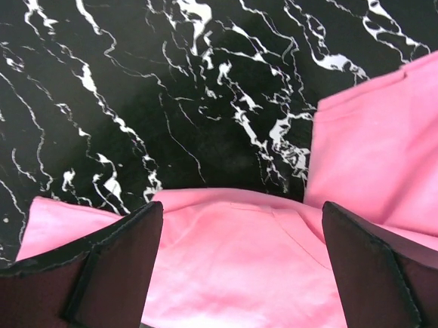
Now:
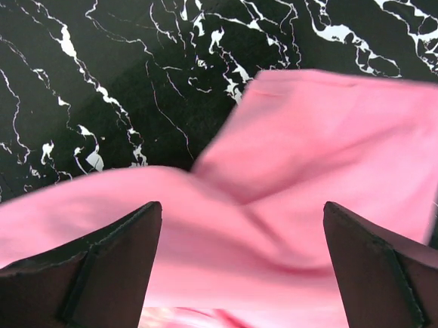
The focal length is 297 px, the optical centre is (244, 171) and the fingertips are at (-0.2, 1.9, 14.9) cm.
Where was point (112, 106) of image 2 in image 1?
[129, 135]
